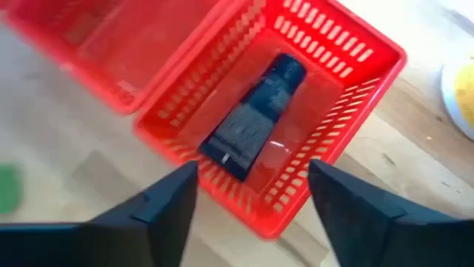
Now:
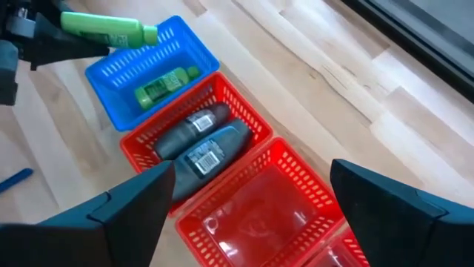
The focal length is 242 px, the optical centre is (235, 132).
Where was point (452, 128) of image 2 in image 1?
out of view
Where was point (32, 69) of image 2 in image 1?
out of view
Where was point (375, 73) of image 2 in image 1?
out of view
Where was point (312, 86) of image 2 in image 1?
out of view
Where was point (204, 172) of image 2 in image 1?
out of view
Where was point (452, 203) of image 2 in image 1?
on the gripper
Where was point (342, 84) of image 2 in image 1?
out of view
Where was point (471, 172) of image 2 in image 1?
out of view
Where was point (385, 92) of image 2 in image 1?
out of view
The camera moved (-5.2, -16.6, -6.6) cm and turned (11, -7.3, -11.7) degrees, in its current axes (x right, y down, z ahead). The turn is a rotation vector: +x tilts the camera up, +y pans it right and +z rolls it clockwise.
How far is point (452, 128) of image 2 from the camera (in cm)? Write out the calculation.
In image 1: out of view, so can't triangulate
Depth ≈ 32.6 cm
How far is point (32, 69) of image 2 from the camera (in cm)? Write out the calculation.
In image 1: out of view, so can't triangulate
Depth ≈ 25.4 cm
